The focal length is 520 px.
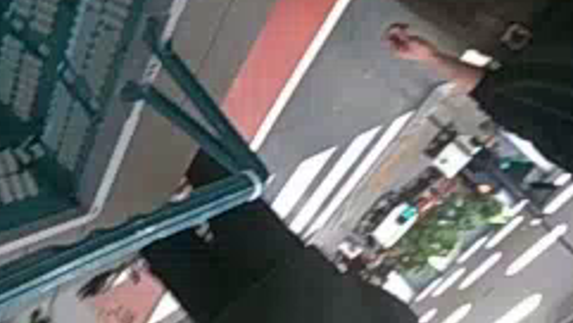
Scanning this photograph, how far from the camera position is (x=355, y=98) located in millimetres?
3857

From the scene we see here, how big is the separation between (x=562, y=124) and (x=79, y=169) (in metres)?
0.92

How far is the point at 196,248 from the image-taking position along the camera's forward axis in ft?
5.05

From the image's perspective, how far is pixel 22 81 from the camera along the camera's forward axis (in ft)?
1.42

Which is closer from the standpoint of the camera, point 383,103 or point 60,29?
point 60,29

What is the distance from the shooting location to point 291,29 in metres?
2.53

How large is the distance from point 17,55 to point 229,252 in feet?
3.62

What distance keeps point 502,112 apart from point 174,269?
99.2cm

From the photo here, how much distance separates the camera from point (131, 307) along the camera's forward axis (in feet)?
9.14

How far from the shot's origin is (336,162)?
4840 mm

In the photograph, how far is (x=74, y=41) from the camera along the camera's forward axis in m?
0.38

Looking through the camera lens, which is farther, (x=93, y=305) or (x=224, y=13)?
(x=93, y=305)

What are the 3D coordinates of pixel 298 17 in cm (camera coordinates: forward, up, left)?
(248.7, 68.2, -6.5)

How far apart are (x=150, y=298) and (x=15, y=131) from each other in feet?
8.41

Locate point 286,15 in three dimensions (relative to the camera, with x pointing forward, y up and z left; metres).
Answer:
(2.416, 0.672, -0.009)

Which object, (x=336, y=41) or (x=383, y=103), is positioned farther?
(x=383, y=103)

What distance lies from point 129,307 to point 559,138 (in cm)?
237.9

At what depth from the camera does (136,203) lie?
2.774 feet

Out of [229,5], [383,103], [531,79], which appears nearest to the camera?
[229,5]

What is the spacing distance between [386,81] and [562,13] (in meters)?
3.12

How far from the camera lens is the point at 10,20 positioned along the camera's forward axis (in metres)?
0.42

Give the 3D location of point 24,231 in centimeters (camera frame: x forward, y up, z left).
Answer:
(38.5, -5.0, 18.1)

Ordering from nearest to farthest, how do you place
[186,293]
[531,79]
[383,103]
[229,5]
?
[229,5], [531,79], [186,293], [383,103]
